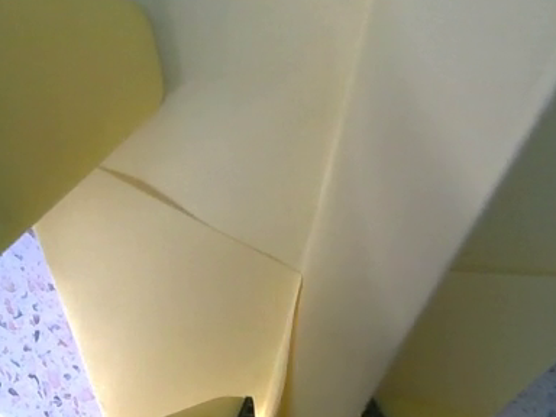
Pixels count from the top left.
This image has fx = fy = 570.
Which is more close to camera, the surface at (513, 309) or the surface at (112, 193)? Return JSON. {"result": "surface at (513, 309)"}
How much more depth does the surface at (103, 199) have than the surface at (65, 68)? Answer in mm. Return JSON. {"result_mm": 40}
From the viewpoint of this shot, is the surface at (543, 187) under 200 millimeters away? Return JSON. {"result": true}
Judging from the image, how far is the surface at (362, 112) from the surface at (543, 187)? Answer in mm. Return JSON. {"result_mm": 29}
